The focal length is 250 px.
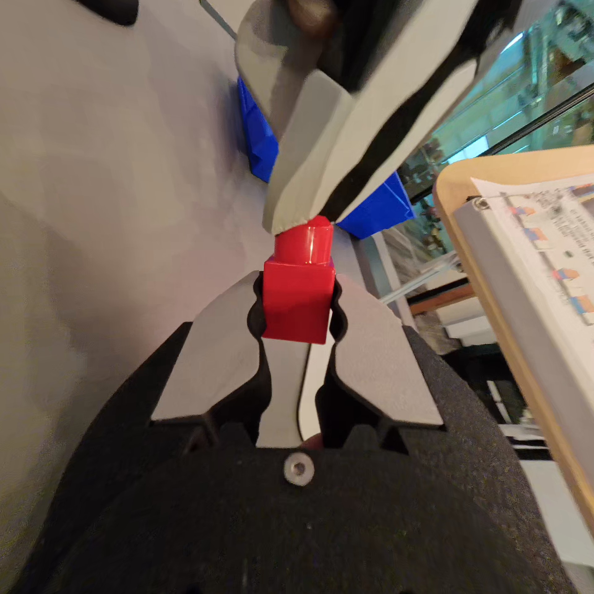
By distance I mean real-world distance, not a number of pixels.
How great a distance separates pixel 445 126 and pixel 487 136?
76.5 centimetres

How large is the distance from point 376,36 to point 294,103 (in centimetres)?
3.1

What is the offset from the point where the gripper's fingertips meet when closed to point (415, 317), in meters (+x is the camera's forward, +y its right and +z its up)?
(2.789, 1.399, -0.256)

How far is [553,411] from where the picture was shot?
0.515ft

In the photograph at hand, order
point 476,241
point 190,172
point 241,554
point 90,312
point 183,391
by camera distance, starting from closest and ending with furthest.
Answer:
point 241,554
point 183,391
point 90,312
point 476,241
point 190,172

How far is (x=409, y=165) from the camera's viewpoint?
496.0 cm

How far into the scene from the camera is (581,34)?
3151 mm

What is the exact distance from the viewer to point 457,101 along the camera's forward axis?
4.31 inches

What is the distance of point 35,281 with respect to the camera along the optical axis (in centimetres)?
12.6

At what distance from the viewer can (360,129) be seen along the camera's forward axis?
0.074 m

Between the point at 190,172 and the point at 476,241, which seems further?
the point at 190,172

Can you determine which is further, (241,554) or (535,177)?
(535,177)

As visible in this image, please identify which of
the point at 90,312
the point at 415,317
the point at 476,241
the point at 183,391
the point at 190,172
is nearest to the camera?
the point at 183,391

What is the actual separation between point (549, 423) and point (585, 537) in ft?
16.238

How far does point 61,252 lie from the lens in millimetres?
139

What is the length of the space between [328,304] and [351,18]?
8.8 centimetres

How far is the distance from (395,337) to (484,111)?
6.595m

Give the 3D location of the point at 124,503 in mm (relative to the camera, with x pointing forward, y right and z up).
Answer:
(44, -31, -37)

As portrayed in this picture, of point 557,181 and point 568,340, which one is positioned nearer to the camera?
point 568,340

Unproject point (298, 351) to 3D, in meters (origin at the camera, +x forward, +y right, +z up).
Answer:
(0.245, 0.002, -0.053)

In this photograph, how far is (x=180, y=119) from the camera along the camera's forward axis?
0.250m

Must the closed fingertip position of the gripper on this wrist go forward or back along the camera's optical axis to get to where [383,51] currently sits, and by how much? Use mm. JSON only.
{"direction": "back", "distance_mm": 85}

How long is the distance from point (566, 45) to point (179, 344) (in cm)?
600.1

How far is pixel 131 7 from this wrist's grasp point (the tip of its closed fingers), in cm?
32.4

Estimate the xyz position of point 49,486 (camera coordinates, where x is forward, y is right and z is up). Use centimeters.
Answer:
(10.5, -10.4, -8.0)

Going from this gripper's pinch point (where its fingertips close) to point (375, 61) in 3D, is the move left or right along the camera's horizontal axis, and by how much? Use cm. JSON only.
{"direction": "right", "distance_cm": 1.7}

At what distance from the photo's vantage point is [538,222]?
0.214 m
